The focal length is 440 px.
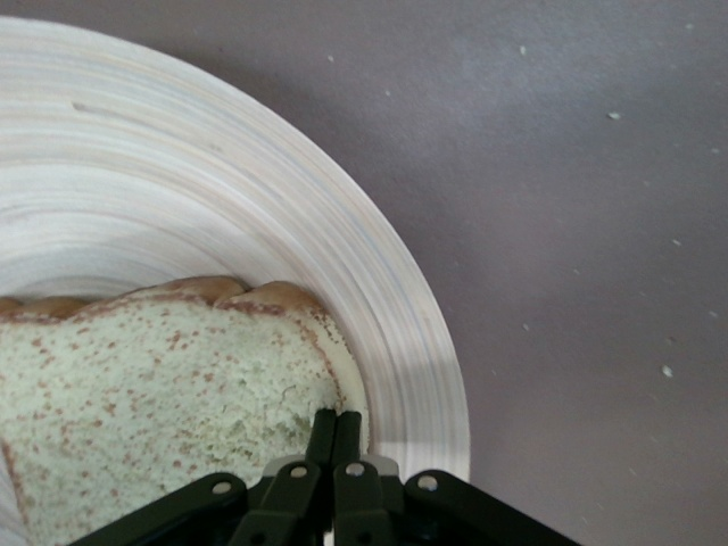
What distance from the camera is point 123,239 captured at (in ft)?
0.531

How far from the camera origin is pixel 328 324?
153 millimetres

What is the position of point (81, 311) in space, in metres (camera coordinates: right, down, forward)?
(-0.099, 0.013, 0.152)

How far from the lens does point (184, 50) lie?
168 millimetres

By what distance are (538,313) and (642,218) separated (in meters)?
0.058

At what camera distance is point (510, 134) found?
0.573 feet

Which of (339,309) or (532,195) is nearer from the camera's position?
(339,309)

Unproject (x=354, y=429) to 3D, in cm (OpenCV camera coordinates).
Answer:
(-0.4, 5.1, 14.5)

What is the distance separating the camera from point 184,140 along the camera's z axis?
141 mm

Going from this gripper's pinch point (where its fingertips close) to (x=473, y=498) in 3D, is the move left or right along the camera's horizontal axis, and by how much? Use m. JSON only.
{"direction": "right", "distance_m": 0.036}

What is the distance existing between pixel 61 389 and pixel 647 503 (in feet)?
0.845

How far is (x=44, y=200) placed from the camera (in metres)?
0.156

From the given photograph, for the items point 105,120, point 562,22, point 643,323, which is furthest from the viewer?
point 643,323

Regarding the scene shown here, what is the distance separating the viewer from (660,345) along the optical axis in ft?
0.637

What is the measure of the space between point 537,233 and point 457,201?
0.036 meters

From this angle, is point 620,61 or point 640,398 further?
point 640,398

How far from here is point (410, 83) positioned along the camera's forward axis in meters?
0.170

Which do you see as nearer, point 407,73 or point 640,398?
point 407,73

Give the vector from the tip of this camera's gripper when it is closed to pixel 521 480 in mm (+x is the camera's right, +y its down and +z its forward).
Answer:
(84, 38, 43)

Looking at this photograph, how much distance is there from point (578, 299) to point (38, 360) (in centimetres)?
20.8

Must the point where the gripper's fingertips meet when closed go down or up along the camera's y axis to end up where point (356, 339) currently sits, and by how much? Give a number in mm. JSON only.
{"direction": "up", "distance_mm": 37}

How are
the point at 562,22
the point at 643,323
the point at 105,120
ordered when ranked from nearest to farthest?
the point at 105,120
the point at 562,22
the point at 643,323

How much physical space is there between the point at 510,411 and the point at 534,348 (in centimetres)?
3.1

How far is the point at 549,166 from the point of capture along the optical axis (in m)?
0.178

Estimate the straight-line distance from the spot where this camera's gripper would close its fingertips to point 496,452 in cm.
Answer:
8.4

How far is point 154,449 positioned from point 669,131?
0.757 feet

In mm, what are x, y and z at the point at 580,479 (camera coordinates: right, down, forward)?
(102, 97, 207)
